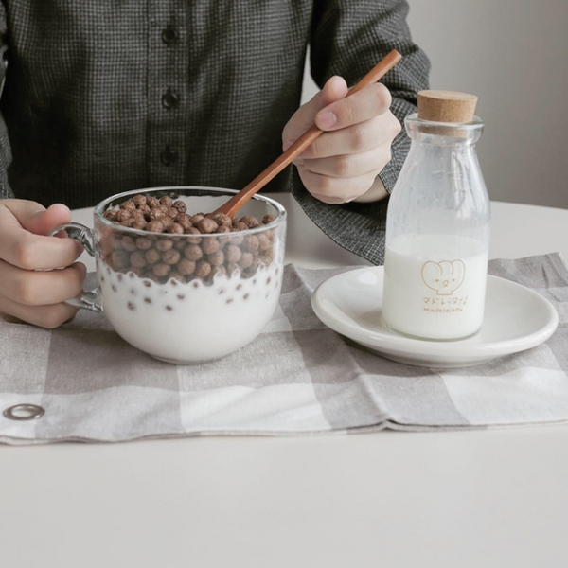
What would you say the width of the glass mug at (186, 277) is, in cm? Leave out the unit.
12.1
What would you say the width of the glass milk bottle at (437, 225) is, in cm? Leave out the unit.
6.0
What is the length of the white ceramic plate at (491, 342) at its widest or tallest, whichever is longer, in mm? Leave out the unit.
146
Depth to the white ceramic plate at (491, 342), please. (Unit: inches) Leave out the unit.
28.6
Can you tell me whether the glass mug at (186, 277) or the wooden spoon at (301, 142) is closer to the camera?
glass mug
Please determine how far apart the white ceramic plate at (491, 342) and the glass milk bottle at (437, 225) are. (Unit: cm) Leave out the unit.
7.5
